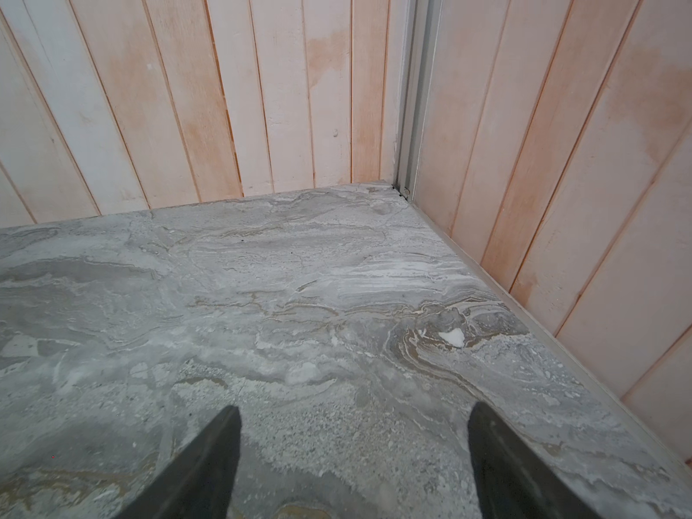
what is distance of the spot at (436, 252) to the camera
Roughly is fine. 14in.
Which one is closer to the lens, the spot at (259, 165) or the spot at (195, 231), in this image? The spot at (195, 231).
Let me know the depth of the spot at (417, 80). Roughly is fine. 16in.
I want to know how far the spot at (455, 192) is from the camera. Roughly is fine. 16in.
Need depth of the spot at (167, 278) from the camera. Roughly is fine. 12in.
